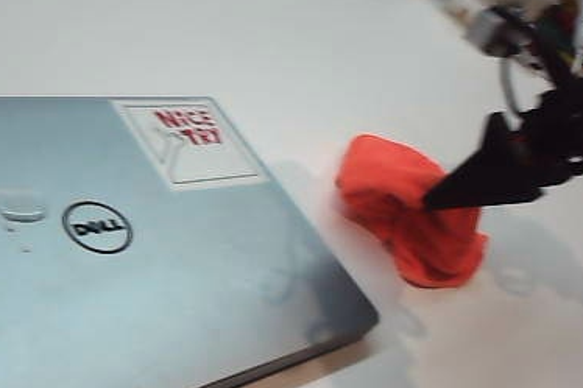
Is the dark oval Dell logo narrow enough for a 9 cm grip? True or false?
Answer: True.
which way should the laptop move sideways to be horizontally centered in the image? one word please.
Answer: right
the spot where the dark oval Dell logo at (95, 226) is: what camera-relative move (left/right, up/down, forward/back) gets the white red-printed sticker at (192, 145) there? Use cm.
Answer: left: 4.8, down: 6.4 and back: 9.8
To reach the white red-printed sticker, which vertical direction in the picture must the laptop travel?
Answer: up
